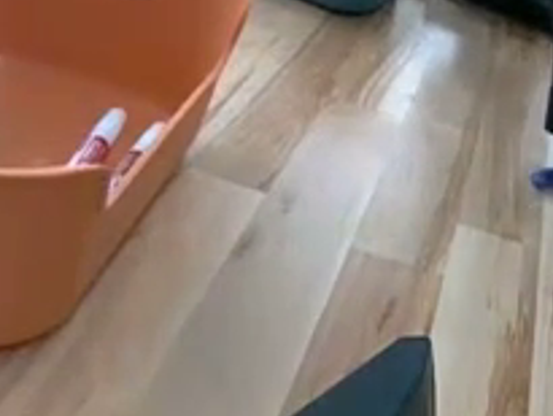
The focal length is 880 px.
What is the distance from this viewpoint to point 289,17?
1.956 feet

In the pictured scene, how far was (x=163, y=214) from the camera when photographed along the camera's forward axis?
0.388 meters

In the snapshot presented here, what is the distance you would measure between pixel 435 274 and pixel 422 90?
189 millimetres

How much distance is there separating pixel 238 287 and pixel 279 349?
35 mm

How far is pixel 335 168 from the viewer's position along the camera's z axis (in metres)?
0.447

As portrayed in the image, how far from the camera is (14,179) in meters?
0.254

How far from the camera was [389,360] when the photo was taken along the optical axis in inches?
3.80

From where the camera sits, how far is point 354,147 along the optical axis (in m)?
0.470

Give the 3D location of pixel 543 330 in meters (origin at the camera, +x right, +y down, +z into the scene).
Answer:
(0.116, 0.054, 0.370)

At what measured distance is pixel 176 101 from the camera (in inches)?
17.31

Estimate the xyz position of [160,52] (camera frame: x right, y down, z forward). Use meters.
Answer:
(-0.050, -0.072, 0.436)

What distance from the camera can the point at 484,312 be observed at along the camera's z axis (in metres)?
0.374

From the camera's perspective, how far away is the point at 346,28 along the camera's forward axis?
602mm

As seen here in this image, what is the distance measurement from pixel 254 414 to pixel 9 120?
18.3 centimetres

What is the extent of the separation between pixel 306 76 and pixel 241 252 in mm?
180

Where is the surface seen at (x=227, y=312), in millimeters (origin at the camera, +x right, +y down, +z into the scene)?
(-17, 39, 346)
